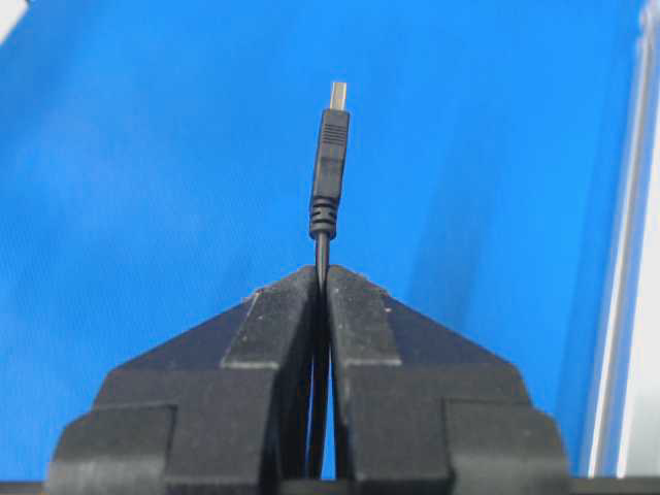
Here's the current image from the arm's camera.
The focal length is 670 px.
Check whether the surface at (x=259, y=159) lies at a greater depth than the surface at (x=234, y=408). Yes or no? yes
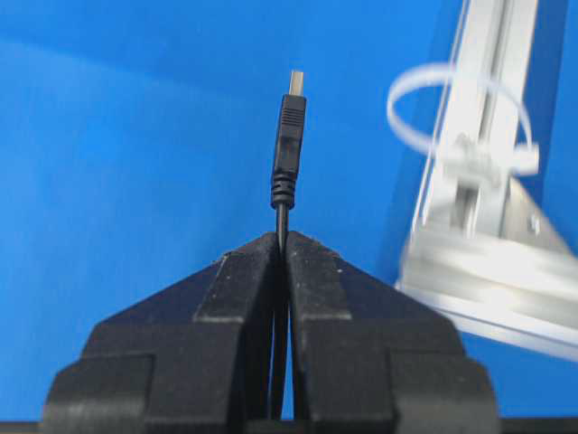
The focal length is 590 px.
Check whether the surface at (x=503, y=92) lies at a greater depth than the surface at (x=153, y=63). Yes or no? no
